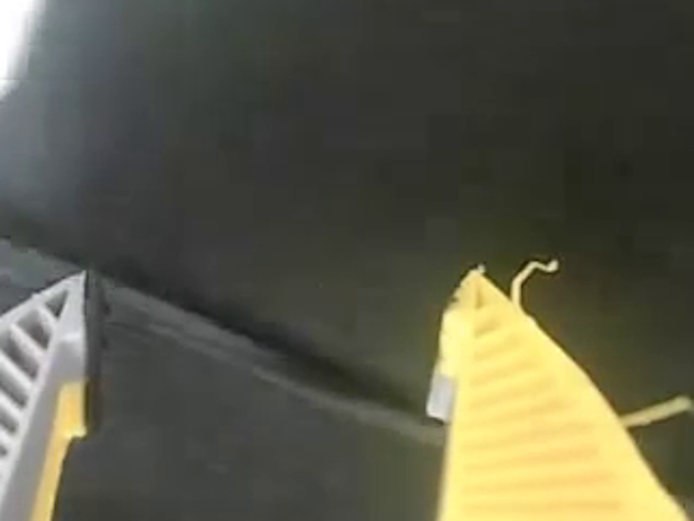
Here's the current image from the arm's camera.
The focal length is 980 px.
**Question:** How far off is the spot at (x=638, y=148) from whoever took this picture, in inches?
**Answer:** Around 4.9 in.

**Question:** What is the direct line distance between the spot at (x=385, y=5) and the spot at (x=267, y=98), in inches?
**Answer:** Around 0.7 in.

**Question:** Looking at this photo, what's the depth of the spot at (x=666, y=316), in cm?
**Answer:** Around 13.6 cm.

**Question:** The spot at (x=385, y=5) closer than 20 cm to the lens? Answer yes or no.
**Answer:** Yes.

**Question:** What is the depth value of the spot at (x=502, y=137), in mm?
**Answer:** Around 122 mm.

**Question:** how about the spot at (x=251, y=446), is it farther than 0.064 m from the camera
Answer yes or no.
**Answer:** Yes.

